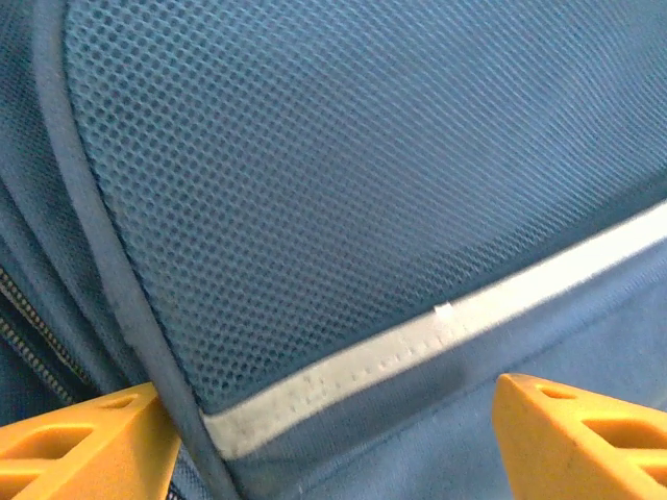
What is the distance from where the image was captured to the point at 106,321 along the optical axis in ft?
0.288

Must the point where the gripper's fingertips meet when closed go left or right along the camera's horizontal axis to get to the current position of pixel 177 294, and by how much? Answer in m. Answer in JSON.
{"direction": "left", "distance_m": 0.030}

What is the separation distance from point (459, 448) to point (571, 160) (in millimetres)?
85

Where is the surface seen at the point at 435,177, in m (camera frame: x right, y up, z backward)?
(0.024, 0.017, -0.094)

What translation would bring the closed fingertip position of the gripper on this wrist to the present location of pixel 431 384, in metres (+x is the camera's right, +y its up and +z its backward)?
(0.022, 0.003, -0.003)

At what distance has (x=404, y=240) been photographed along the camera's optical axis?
0.301ft

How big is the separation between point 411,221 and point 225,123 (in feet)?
0.146

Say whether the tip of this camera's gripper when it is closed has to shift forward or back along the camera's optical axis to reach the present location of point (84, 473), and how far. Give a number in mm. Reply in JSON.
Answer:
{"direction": "back", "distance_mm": 32}

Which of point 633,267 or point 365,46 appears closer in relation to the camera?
point 365,46

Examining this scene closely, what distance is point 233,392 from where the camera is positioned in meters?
0.079

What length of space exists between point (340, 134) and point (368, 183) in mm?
12

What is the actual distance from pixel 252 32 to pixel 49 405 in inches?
3.66

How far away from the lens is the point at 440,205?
0.095m

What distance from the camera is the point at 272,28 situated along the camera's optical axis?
0.260 feet

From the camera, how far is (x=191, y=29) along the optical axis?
0.243 ft

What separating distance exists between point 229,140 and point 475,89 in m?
0.059

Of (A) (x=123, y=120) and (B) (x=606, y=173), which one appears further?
(B) (x=606, y=173)

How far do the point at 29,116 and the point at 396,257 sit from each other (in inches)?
3.11

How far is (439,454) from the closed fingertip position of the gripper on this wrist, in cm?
3.8

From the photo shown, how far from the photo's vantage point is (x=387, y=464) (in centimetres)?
10.2

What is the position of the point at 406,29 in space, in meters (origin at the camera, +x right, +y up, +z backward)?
(0.017, 0.048, -0.089)

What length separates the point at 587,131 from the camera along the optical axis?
0.112 m

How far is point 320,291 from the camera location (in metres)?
0.085

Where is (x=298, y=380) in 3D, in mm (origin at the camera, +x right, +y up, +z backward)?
(-6, -27, -84)
